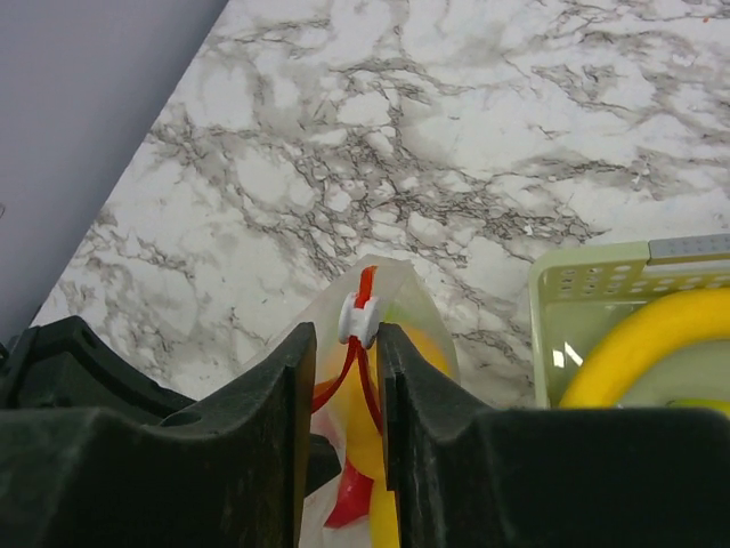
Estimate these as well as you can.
Input: Depth to the surface at (86, 81), please. Answer in a sentence.
Output: The depth at the surface at (86, 81) is 49.8 cm.
Input: The surface at (576, 25) — depth? Answer in a sentence.
Output: Relative to the camera, the surface at (576, 25) sits at a depth of 38.8 cm.
Input: Give me the depth of the surface at (37, 160). Answer in a sentence.
Output: The distance between the lens and the surface at (37, 160) is 49.2 cm.
Input: Is the surface at (97, 210) nearer to the camera than the surface at (202, 233), or the other way round? Answer in a sentence.
Output: Of the surface at (202, 233) and the surface at (97, 210), nearest the camera position is the surface at (202, 233).
Input: camera distance: the surface at (278, 327) less than the surface at (40, 170)? Reply YES or NO.
Output: YES.
Input: Judging from the image, how far is the surface at (202, 233) from the surface at (97, 210)? Answer in a sentence.
Output: The direct distance between the surface at (202, 233) and the surface at (97, 210) works out to 20.4 cm.
